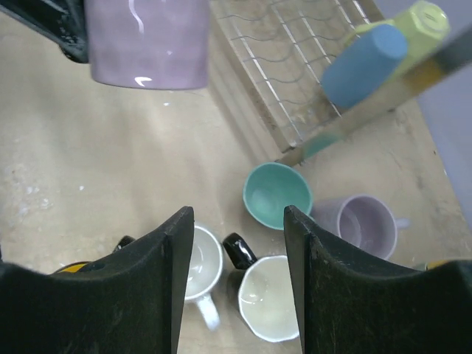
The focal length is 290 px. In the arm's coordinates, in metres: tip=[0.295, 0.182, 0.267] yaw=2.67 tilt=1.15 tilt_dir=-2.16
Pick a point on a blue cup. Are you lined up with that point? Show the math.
Blue cup: at (371, 59)
Spot straight below the gripper: (200, 232)
Error right in the image: about 0.203 m
Error up in the image: about 0.214 m
Image right, in the arm's axes = (cos(yaw), sin(yaw)) = (cos(2.67), sin(2.67)) = (-0.891, 0.454)
Image up, in the arm's axes = (-sin(yaw), cos(yaw)) = (-0.454, -0.891)
Move = error right * image right + error up * image up = 0.203 * (-0.891, 0.454) + 0.214 * (-0.454, -0.891) = (-0.278, -0.099) m
Goal = tip + move = (0.295, 0.182) + (-0.278, -0.099) = (0.017, 0.083) m
Length of the move = sqrt((-0.278)^2 + (-0.099)^2) = 0.295 m
Lined up (within 0.02 m)? 0.295 >= 0.02, so no
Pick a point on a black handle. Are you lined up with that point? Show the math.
Black handle: at (243, 258)
Spot straight below the gripper: (200, 232)
Error right in the image: about 0.045 m
Error up in the image: about -0.026 m
Image right, in the arm's axes = (cos(yaw), sin(yaw)) = (cos(2.67), sin(2.67)) = (-0.891, 0.454)
Image up, in the arm's axes = (-sin(yaw), cos(yaw)) = (-0.454, -0.891)
Move = error right * image right + error up * image up = 0.045 * (-0.891, 0.454) + (-0.026) * (-0.454, -0.891) = (-0.028, 0.044) m
Goal = tip + move = (0.295, 0.182) + (-0.028, 0.044) = (0.267, 0.226) m
Length of the move = sqrt((-0.028)^2 + 0.044^2) = 0.052 m
Lined up (within 0.02 m)? 0.052 >= 0.02, so no
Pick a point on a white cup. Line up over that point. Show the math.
White cup: at (212, 267)
Spot straight below the gripper: (200, 232)
Error right in the image: about 0.015 m
Error up in the image: about -0.036 m
Image right, in the arm's axes = (cos(yaw), sin(yaw)) = (cos(2.67), sin(2.67)) = (-0.891, 0.454)
Image up, in the arm's axes = (-sin(yaw), cos(yaw)) = (-0.454, -0.891)
Move = error right * image right + error up * image up = 0.015 * (-0.891, 0.454) + (-0.036) * (-0.454, -0.891) = (0.003, 0.039) m
Goal = tip + move = (0.295, 0.182) + (0.003, 0.039) = (0.298, 0.221) m
Length of the move = sqrt(0.003^2 + 0.039^2) = 0.039 m
Lined up before the move (within 0.02 m)? 0.039 >= 0.02, so no
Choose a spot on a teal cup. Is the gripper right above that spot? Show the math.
Teal cup: at (274, 186)
Spot straight below the gripper: (200, 232)
Error right in the image: about 0.112 m
Error up in the image: about 0.072 m
Image right, in the arm's axes = (cos(yaw), sin(yaw)) = (cos(2.67), sin(2.67)) = (-0.891, 0.454)
Image up, in the arm's axes = (-sin(yaw), cos(yaw)) = (-0.454, -0.891)
Move = error right * image right + error up * image up = 0.112 * (-0.891, 0.454) + 0.072 * (-0.454, -0.891) = (-0.132, -0.013) m
Goal = tip + move = (0.295, 0.182) + (-0.132, -0.013) = (0.163, 0.169) m
Length of the move = sqrt((-0.132)^2 + (-0.013)^2) = 0.133 m
Lined up (within 0.02 m)? 0.133 >= 0.02, so no
